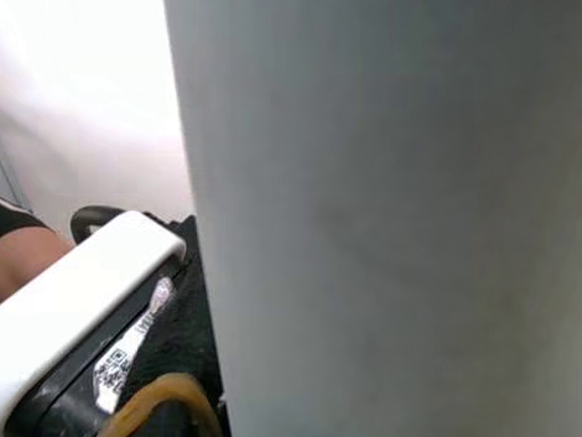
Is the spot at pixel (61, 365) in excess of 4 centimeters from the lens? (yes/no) Yes.
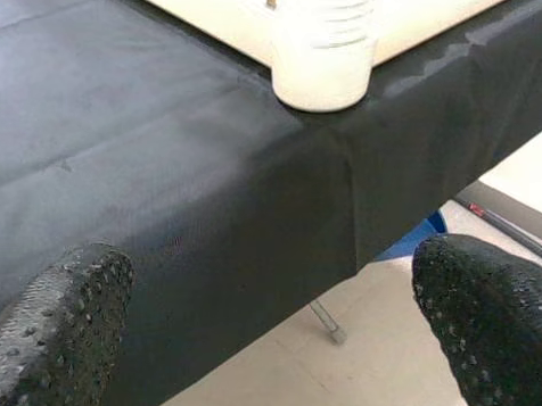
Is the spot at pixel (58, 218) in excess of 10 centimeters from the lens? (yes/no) Yes.
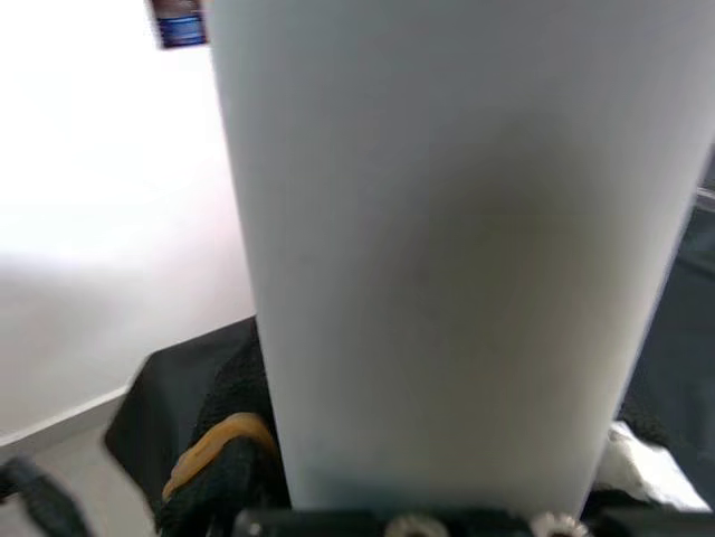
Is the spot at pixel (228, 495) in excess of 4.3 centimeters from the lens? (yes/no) Yes.
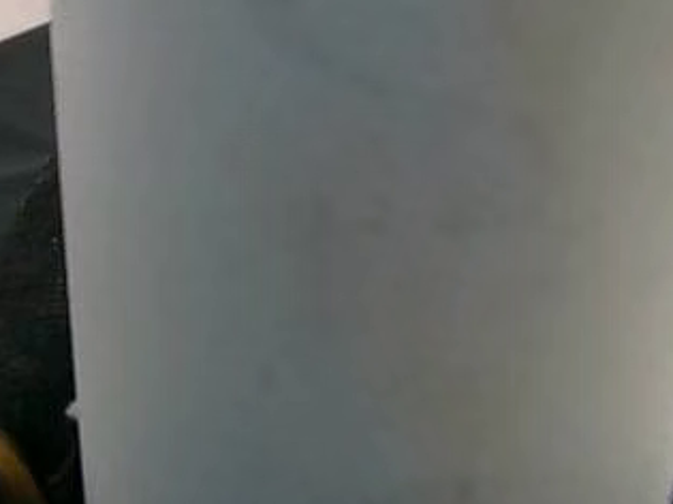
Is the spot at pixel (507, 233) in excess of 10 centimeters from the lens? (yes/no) No.
